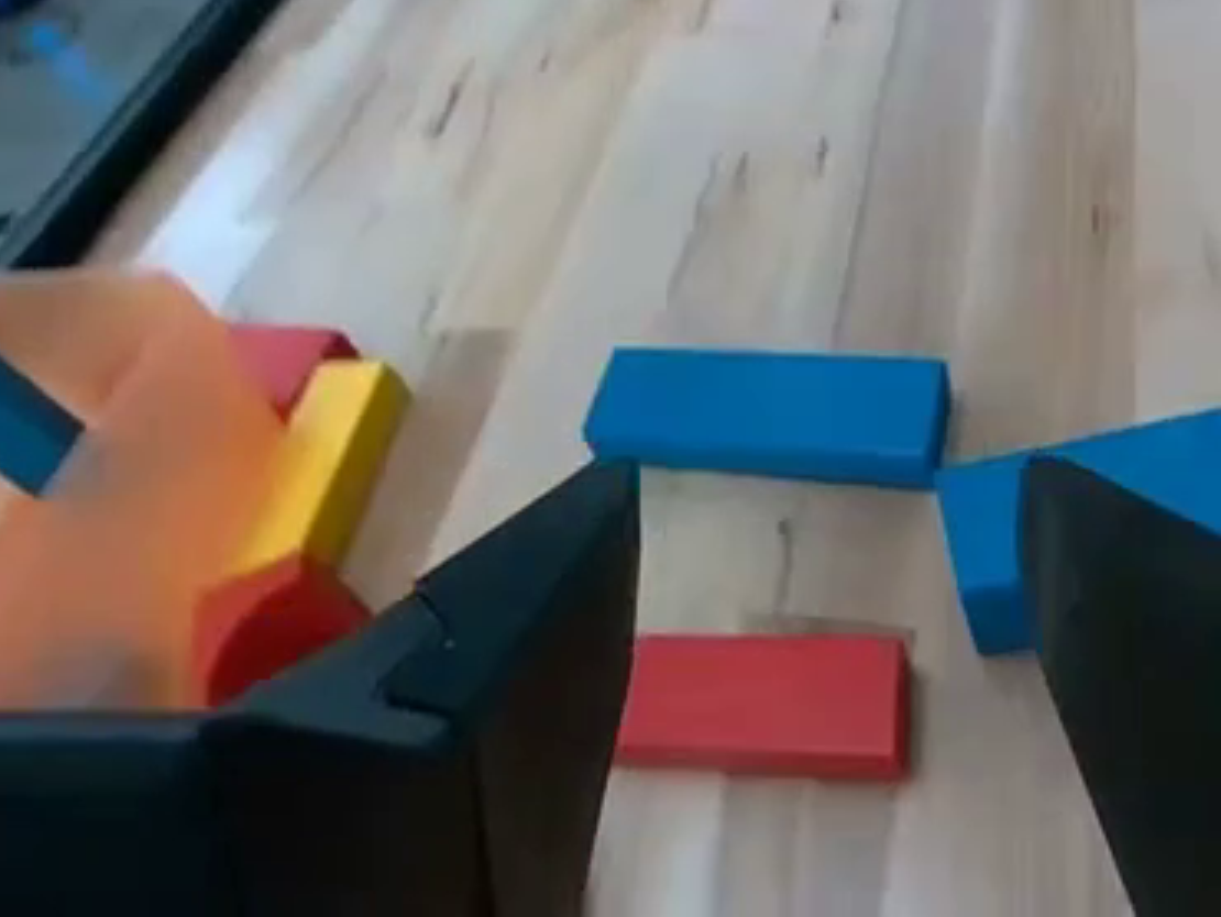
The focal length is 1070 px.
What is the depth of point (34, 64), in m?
2.956
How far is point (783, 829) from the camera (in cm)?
21.1
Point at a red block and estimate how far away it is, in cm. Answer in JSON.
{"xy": [744, 704], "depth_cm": 21.5}
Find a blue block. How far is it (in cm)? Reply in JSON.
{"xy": [796, 417], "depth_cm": 25.9}
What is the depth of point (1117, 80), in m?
0.324
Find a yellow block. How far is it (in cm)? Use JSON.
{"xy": [341, 427], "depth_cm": 30.3}
